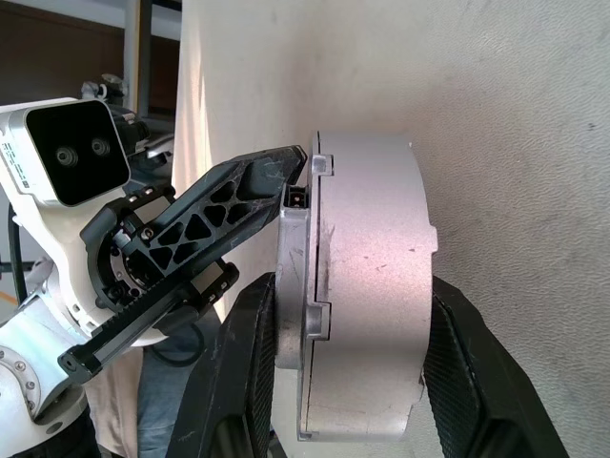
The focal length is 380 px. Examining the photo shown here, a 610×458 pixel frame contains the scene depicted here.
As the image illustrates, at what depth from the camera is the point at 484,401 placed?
0.204 feet

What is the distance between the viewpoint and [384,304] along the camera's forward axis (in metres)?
0.075

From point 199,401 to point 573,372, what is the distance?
87 mm

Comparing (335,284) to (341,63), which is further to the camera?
(341,63)

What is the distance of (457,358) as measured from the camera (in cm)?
6.9

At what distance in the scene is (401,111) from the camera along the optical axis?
139 millimetres

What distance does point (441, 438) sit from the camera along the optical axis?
0.240 feet

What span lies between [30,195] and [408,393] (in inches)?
6.05

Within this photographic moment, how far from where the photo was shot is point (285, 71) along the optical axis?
0.741 ft

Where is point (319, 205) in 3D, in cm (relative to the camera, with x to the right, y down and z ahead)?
(0.4, -0.5, 8.2)

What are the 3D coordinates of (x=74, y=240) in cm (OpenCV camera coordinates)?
(-9.2, 0.5, 15.3)

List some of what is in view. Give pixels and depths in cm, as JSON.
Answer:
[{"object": "motor housing", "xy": [372, 287], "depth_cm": 7.5}]

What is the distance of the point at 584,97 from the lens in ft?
0.287

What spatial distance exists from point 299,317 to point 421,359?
28 millimetres

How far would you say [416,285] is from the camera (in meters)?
0.074

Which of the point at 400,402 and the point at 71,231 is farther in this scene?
the point at 71,231

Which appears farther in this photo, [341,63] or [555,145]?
[341,63]

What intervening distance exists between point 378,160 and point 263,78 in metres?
0.193
